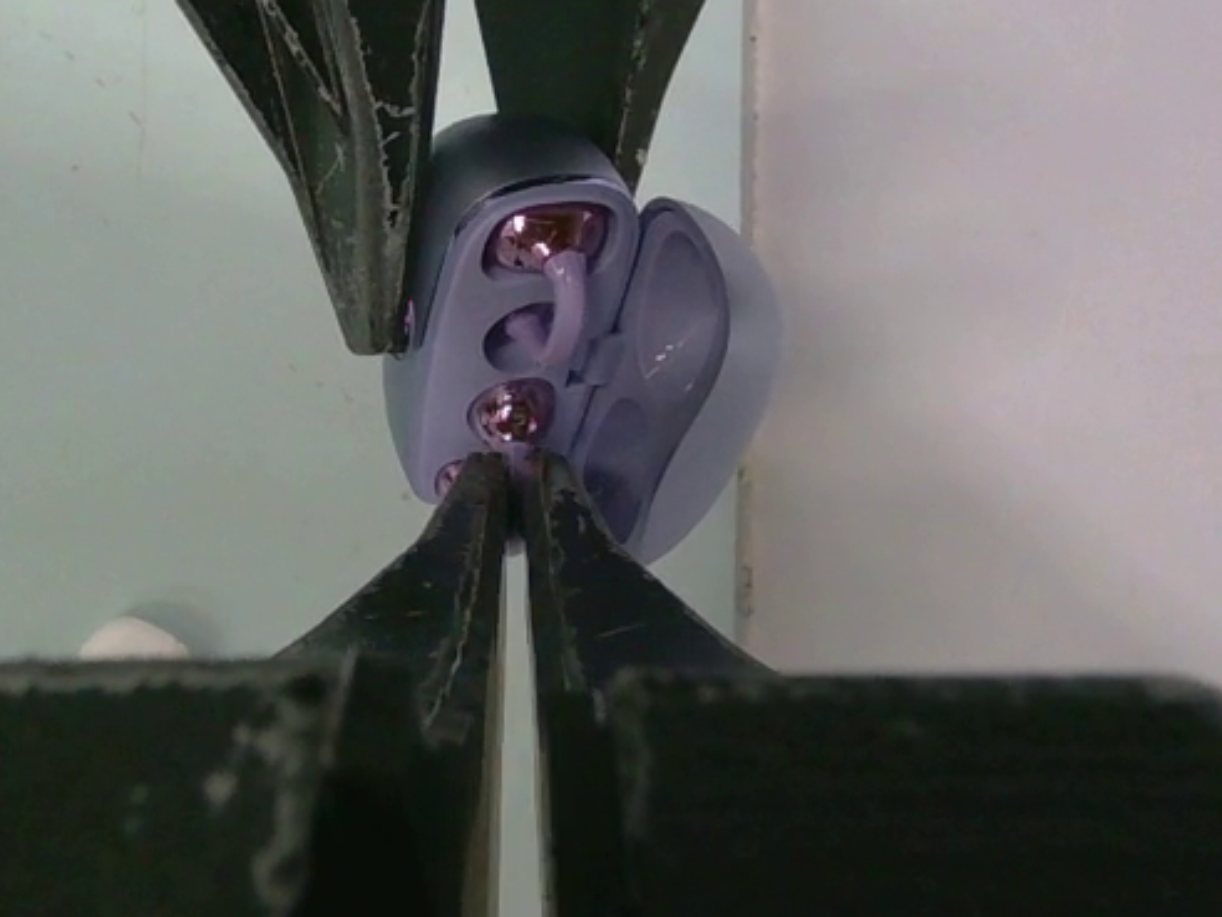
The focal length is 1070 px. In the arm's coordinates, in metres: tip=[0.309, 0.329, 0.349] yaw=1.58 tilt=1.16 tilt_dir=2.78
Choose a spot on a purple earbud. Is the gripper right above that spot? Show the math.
Purple earbud: pixel (512, 413)
Where the gripper would land: (516, 472)
Gap right in the image: about -0.007 m
Gap up in the image: about 0.007 m
Image right, in the arm's axes = (cos(yaw), sin(yaw)) = (cos(1.58), sin(1.58)) = (-0.009, 1.000)
Image up, in the arm's axes = (-sin(yaw), cos(yaw)) = (-1.000, -0.009)
Move = gap right * image right + gap up * image up = -0.007 * (-0.009, 1.000) + 0.007 * (-1.000, -0.009) = (-0.007, -0.007) m
Target = tip + move = (0.309, 0.329) + (-0.007, -0.007) = (0.302, 0.322) m
Length of the move = sqrt((-0.007)^2 + (-0.007)^2) = 0.010 m
Lined up (within 0.02 m)? 0.010 < 0.02, so yes
